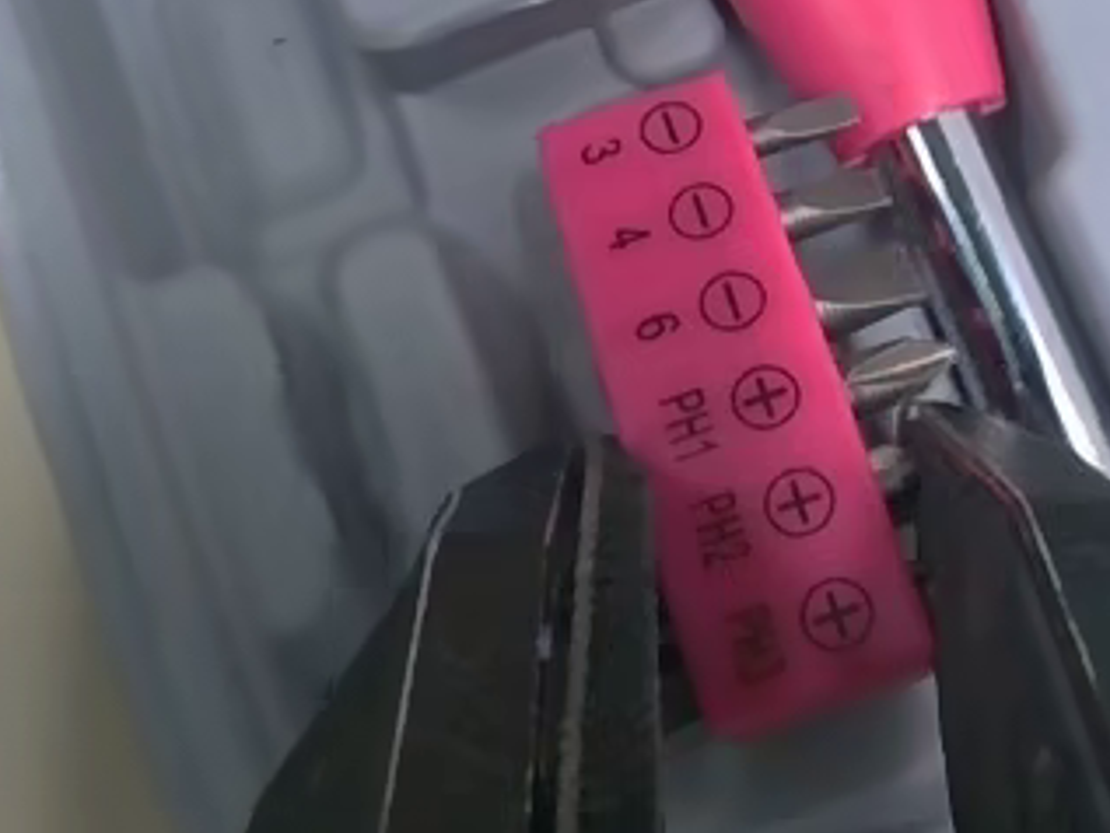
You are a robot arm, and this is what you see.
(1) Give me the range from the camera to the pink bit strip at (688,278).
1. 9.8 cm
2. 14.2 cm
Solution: 1
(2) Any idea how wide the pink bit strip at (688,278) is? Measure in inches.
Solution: 0.6 in
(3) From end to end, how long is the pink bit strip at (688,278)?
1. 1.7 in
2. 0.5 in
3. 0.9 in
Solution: 1
